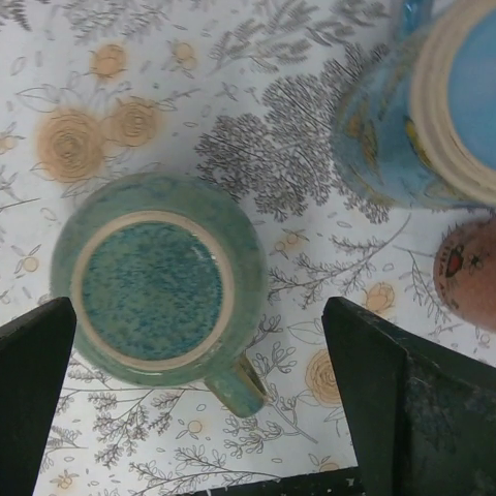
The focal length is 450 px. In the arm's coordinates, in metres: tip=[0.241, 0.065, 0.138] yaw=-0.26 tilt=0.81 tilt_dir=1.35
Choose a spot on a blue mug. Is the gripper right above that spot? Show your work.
Blue mug: pixel (161, 276)
Going straight down, the gripper lands at: (204, 289)
Gap right in the picture ≈ -0.018 m
Gap up in the picture ≈ 0.006 m
Picture right, in the arm's axes = (cos(yaw), sin(yaw)) = (cos(-0.26), sin(-0.26)) = (0.966, -0.257)
Picture up, in the arm's axes = (-sin(yaw), cos(yaw)) = (0.257, 0.966)
Move = gap right × picture right + gap up × picture up = -0.018 × (0.966, -0.257) + 0.006 × (0.257, 0.966) = (-0.016, 0.010) m
New position = tip + move = (0.241, 0.065) + (-0.016, 0.010) = (0.225, 0.075) m
Length of the move = √((-0.016)² + 0.010²) = 0.019 m
Lined up (within 0.02 m)? 0.019 < 0.02, so yes
